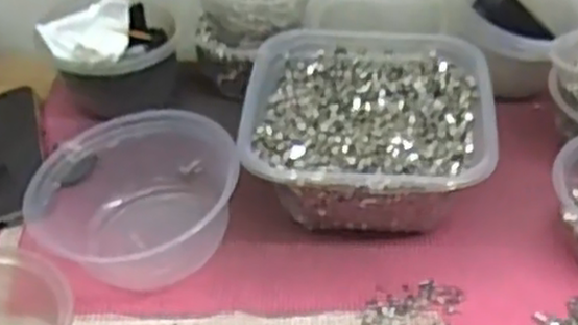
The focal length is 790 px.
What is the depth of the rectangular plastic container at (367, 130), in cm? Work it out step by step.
Endpoints: (237, 140), (498, 140)
Actual span ~ 19.6 cm
Span in the image = 498 - 237 = 261 px
Depth = focal length * actual span / span in the image = 790 * 19.6 / 261 = 59.3 cm
